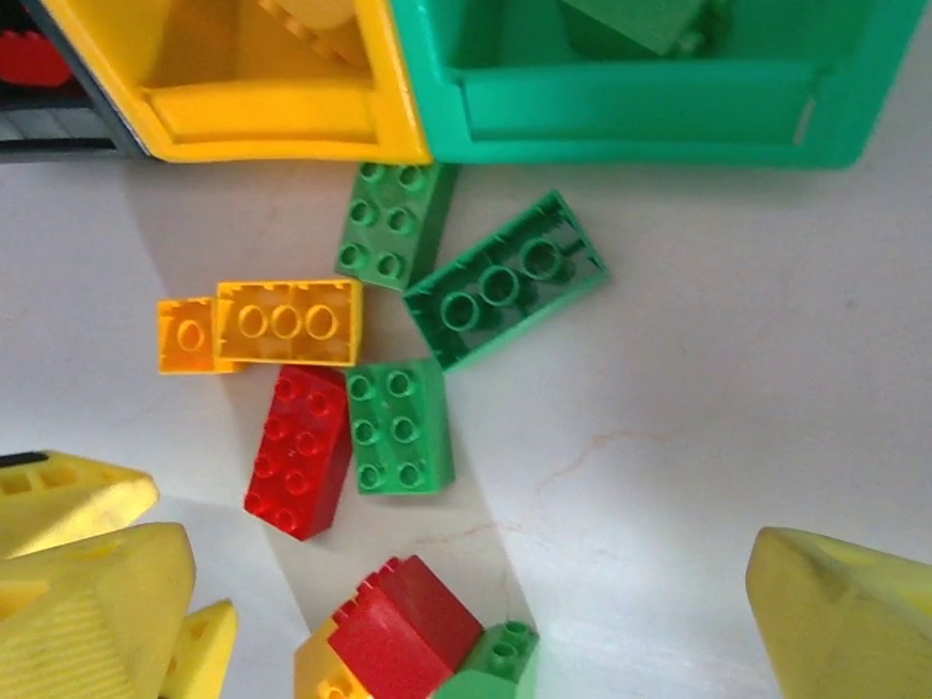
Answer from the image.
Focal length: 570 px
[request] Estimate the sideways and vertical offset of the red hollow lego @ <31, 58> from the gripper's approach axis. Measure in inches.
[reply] left: 7.6 inches, up: 2.9 inches
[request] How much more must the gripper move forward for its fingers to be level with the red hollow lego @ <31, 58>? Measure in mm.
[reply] 208 millimetres
